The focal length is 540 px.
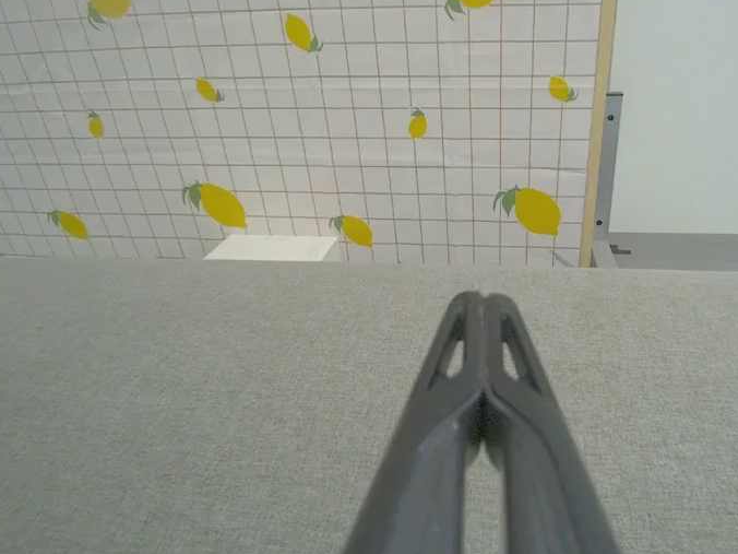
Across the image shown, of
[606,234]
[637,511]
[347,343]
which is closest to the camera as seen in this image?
[637,511]

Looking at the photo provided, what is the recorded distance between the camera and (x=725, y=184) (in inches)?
36.60

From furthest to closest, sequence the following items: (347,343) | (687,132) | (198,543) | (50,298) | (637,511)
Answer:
(687,132), (50,298), (347,343), (198,543), (637,511)

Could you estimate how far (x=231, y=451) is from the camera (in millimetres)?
299

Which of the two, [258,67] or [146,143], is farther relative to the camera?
[146,143]

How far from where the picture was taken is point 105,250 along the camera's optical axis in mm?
1212

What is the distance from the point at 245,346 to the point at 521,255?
68.0 cm

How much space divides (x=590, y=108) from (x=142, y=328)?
700mm

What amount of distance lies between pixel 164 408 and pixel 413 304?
0.17 meters

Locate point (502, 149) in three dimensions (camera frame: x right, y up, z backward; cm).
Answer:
(22.3, 21.2, -86.8)

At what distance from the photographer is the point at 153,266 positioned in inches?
20.92

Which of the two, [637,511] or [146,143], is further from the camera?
[146,143]

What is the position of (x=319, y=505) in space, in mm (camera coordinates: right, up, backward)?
(-22, -106, -261)

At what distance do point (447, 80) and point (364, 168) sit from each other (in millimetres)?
213

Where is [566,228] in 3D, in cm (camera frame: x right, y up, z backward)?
(34.7, 8.4, -90.5)

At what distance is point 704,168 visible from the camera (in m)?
0.93

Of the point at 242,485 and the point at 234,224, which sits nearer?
the point at 242,485

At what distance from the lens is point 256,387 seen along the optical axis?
34.1 centimetres

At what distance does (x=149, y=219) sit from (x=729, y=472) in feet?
3.61

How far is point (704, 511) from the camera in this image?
22.2 centimetres

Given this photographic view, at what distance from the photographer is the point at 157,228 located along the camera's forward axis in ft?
3.76

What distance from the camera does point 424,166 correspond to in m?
0.92

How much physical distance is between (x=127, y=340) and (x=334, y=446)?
0.632 feet
